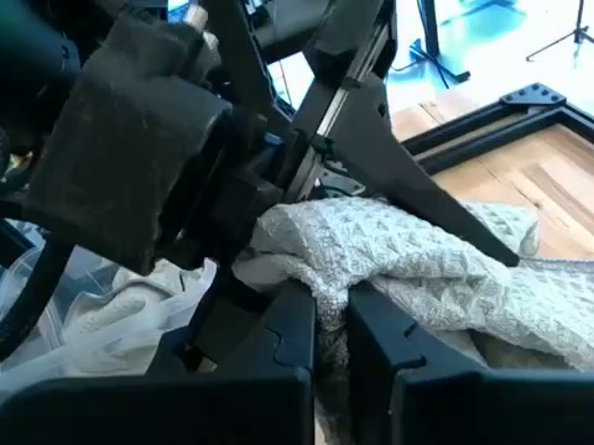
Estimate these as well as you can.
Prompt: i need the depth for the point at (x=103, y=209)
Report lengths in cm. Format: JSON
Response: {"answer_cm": 10.1}

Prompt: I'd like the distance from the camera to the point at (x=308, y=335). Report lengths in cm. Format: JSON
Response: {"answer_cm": 7.0}

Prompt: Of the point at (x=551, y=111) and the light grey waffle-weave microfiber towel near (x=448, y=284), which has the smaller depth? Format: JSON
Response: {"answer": "light grey waffle-weave microfiber towel near (x=448, y=284)"}

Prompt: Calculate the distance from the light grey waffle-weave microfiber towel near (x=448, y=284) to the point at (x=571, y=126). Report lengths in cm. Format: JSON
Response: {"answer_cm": 55.2}

